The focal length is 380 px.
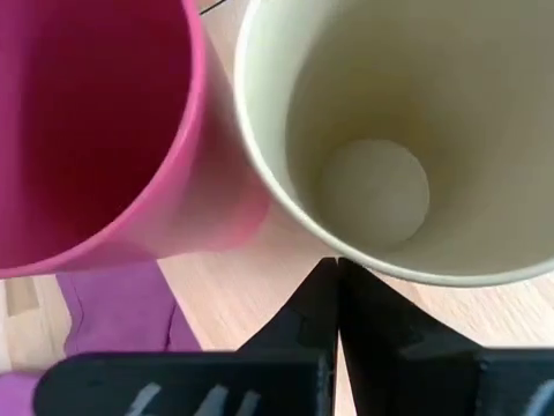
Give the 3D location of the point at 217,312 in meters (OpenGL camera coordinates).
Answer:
(-0.030, -0.053, -0.192)

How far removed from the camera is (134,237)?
8.1cm

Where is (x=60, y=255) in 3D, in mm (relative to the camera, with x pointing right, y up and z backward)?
(-39, -9, -70)

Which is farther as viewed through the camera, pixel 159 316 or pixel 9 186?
pixel 159 316

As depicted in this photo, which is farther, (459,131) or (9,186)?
(459,131)

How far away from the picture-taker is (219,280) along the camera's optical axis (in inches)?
7.63

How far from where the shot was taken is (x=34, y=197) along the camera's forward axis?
0.394 ft

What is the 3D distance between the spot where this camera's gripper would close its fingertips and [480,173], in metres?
0.07

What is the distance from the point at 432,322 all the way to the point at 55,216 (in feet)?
0.38

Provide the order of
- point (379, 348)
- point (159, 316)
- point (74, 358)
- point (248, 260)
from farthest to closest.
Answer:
point (159, 316) → point (248, 260) → point (379, 348) → point (74, 358)

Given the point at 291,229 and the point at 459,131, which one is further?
the point at 291,229

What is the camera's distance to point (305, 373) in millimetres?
34

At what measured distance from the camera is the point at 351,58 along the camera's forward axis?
12.7cm

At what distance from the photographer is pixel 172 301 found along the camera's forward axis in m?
0.33

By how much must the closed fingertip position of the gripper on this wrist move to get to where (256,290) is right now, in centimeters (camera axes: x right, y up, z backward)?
(-2.9, -2.3, -8.4)

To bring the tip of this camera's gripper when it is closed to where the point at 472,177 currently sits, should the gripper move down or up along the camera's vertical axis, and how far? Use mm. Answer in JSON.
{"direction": "up", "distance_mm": 30}

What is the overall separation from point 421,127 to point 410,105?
0.044 feet

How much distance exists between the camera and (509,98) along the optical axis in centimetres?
11.2

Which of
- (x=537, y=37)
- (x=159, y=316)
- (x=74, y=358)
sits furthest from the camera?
(x=159, y=316)

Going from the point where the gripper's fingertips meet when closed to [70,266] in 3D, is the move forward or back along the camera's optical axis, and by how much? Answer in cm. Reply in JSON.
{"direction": "back", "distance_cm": 3.3}

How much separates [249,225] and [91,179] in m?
0.07

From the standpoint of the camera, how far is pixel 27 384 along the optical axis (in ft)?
1.12

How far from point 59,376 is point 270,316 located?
15.8 cm

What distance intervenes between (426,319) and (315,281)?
0.03 m

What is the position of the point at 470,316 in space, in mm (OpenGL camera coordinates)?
(95, -53, -177)

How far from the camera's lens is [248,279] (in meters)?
0.19

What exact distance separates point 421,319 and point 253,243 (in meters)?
0.13
